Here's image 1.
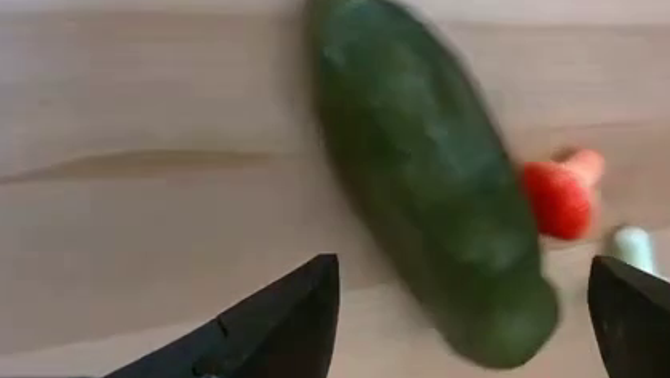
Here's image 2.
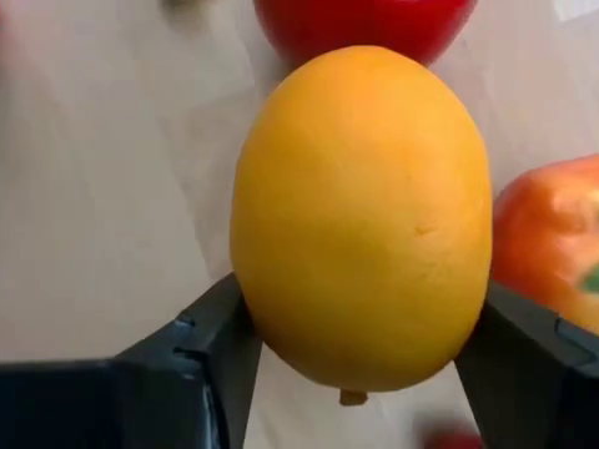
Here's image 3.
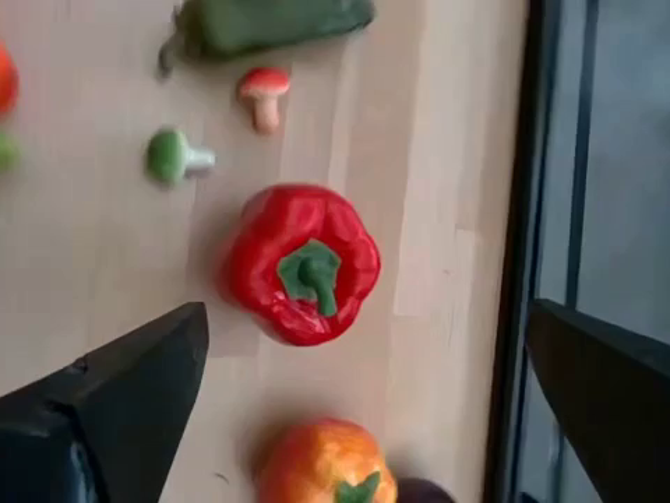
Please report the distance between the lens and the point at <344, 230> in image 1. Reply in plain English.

Roughly 14.6 centimetres from the viewpoint.

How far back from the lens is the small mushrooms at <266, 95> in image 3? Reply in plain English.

Depth: 25.5 centimetres.

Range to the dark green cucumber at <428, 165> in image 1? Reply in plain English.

11.8 centimetres from the camera.

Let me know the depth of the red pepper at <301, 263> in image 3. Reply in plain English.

The camera is 20.3 centimetres from the red pepper at <301, 263> in image 3.

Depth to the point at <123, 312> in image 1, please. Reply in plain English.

Looks like 14.0 centimetres.

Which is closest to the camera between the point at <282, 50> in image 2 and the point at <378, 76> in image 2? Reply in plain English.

I'd say the point at <378, 76> in image 2.

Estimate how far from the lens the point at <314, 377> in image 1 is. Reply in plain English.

I'd say 8.9 centimetres.

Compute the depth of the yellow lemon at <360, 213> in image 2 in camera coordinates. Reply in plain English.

Maybe 6.7 centimetres.

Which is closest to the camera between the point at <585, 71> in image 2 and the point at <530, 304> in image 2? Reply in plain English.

The point at <530, 304> in image 2 is nearer the lens.

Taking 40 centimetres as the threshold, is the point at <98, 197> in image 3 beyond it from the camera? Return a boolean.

False

